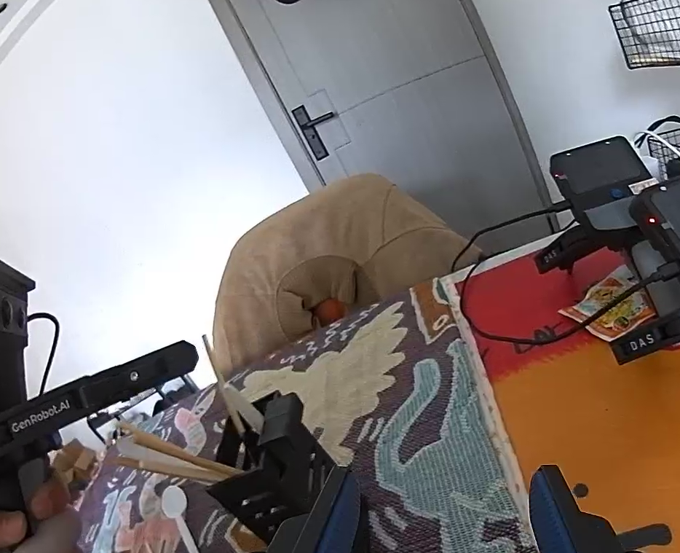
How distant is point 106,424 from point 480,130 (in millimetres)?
2296

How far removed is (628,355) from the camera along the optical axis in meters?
0.255

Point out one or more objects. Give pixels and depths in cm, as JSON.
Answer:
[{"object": "spoon", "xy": [173, 506], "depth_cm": 44.5}, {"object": "black slotted utensil holder", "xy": [276, 476], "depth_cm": 23.3}]

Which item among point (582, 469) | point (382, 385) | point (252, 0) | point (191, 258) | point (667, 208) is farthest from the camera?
point (191, 258)

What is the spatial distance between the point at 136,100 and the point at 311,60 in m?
0.773

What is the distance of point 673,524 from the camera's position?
17.4 centimetres

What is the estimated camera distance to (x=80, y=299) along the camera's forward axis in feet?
6.847

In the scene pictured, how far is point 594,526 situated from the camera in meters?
0.073

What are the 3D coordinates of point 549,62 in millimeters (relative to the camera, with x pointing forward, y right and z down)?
(1078, 541, -641)

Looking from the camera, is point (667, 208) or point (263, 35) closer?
point (667, 208)

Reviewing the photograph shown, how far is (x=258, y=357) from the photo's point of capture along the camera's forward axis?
2.828 feet

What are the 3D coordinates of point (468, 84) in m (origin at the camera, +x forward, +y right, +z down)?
(1.614, 0.457, -0.779)

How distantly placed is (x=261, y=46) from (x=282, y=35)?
94mm

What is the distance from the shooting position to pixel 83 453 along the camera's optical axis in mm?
2423

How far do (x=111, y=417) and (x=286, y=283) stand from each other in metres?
1.779

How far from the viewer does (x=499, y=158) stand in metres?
1.718

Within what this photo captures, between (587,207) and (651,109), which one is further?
(651,109)

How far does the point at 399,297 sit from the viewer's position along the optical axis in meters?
0.628
